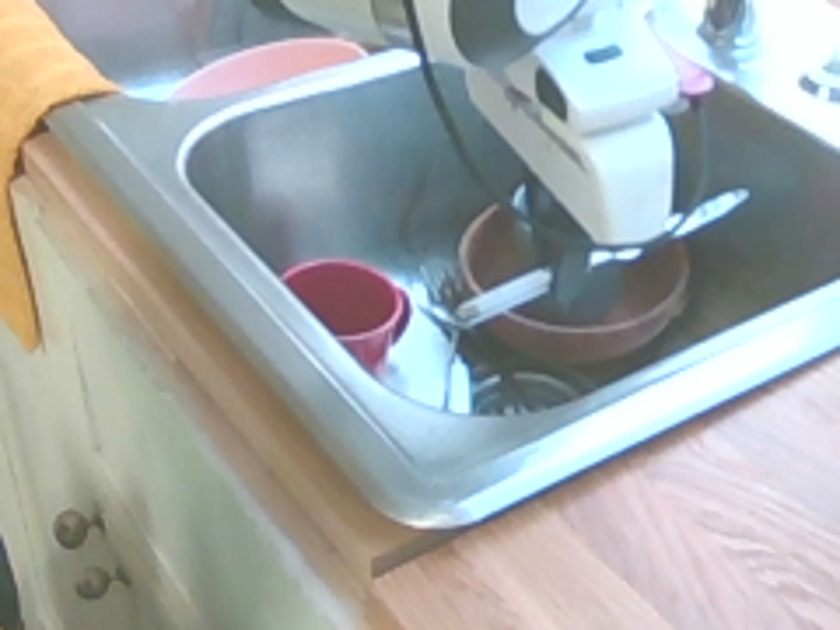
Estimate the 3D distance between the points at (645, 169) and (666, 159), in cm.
1.3
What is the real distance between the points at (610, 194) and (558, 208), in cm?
9.9
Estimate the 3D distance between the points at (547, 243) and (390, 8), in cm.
26.0
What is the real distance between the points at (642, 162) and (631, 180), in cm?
1.1
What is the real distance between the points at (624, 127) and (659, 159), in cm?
2.8
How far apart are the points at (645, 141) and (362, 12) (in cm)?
17.2
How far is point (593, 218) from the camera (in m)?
0.76
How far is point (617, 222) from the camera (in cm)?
74.4
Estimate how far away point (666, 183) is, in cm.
74.4
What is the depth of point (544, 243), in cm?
87.5
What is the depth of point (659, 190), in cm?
74.4
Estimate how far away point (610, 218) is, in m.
0.74
